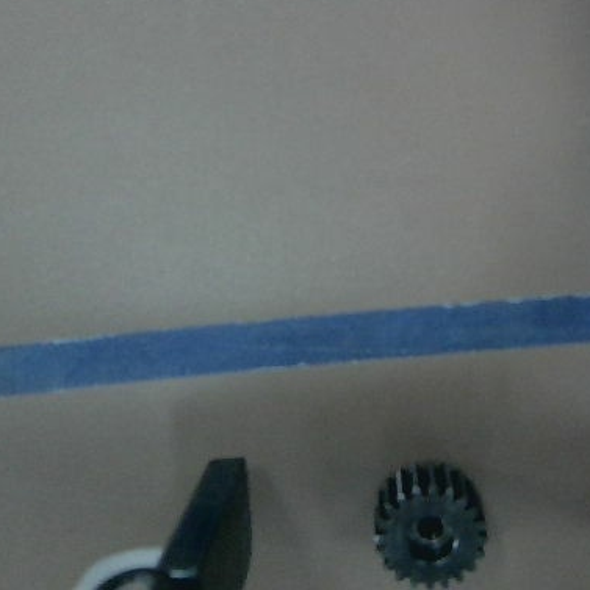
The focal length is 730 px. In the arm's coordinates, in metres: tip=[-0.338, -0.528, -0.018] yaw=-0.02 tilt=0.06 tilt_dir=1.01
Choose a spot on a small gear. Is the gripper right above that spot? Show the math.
Small gear: pixel (428, 515)
Spot straight below the gripper: (445, 477)
Error right in the image ≈ -0.005 m
Error up in the image ≈ 0.001 m
Image right, in the arm's axes = (cos(yaw), sin(yaw)) = (cos(-0.02), sin(-0.02)) = (1.000, -0.020)
Image up, in the arm's axes = (-sin(yaw), cos(yaw)) = (0.020, 1.000)
Move = error right × image right + error up × image up = -0.005 × (1.000, -0.020) + 0.001 × (0.020, 1.000) = (-0.005, 0.001) m
New position = tip + move = (-0.338, -0.528) + (-0.005, 0.001) = (-0.343, -0.527) m
Distance to move = √((-0.005)² + 0.001²) = 0.005 m
Lined up (within 0.02 m)? 0.005 < 0.02, so yes
